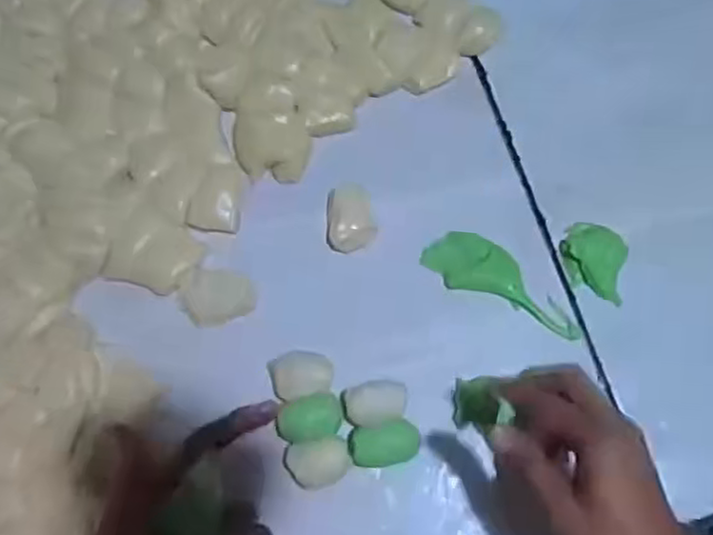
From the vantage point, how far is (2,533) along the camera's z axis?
1.537 feet

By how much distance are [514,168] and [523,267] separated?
7.8 cm

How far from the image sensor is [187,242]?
0.525m

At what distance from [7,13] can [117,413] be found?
0.332 meters

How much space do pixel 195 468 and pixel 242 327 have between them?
158mm

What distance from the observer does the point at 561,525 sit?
36.0 cm

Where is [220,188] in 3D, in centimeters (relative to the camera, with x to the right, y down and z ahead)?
(-10.1, -5.9, 53.4)

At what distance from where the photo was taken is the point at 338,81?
556 mm

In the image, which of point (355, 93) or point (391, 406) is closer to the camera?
point (391, 406)

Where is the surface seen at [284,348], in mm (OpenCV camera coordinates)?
(-51, 57, 503)

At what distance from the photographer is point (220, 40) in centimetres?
56.6

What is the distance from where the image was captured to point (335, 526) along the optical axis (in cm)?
47.2

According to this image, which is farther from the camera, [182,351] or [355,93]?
[355,93]

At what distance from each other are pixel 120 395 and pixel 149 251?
0.103m

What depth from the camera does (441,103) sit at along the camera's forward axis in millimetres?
552

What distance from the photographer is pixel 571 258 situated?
1.667 ft

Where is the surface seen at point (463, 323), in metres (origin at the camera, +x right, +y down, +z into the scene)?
(0.077, 0.040, 0.506)

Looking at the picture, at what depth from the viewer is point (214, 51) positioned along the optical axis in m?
0.563

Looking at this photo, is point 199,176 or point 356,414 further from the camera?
point 199,176

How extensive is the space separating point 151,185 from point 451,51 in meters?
0.257

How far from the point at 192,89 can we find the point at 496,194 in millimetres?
247
